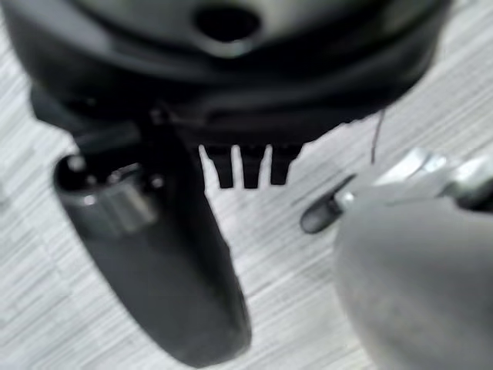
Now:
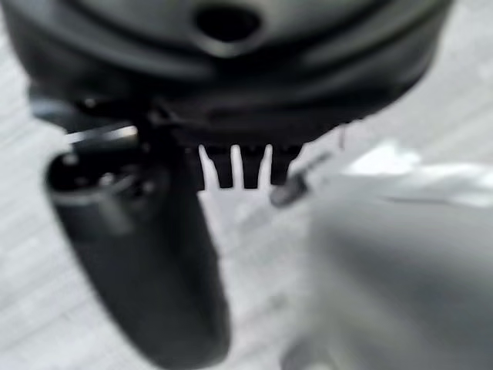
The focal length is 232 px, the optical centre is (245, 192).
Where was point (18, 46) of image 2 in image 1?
on the gripper
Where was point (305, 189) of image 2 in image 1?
[337, 213]
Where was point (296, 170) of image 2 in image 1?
[323, 193]
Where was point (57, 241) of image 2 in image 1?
hidden
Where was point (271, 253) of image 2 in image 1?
[306, 279]
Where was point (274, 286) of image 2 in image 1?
[312, 309]
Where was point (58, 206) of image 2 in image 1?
on the gripper
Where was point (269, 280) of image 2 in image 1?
[306, 303]
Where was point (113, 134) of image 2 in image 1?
moved
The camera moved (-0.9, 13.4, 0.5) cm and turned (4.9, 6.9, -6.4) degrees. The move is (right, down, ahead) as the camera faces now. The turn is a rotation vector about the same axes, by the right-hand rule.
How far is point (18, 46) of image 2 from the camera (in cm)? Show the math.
Same point in image 1: it moves with the camera, so can't triangulate
Depth by eye ≈ 5.0 cm
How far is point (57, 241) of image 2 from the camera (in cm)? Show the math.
Same point in image 1: hidden, so can't triangulate
Depth by eye ≈ 66.4 cm
